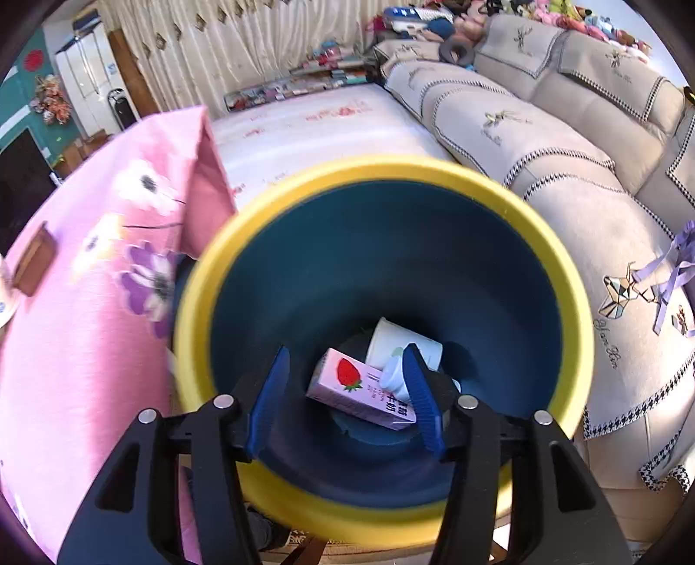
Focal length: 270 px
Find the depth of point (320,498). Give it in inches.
3.5
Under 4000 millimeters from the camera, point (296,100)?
Yes.
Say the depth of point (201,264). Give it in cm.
15.0
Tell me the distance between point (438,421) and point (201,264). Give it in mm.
152
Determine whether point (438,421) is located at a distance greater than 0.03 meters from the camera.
Yes.
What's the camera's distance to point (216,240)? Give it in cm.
15.8
